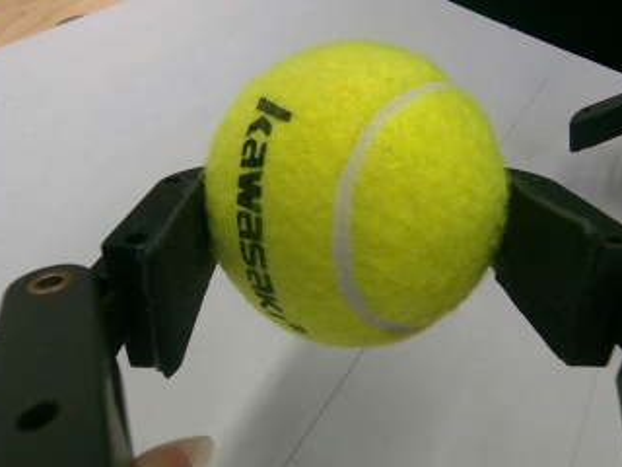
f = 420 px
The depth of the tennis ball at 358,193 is 0.064 m.
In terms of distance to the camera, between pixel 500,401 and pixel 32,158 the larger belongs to pixel 32,158.
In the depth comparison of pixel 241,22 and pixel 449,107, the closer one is pixel 449,107.
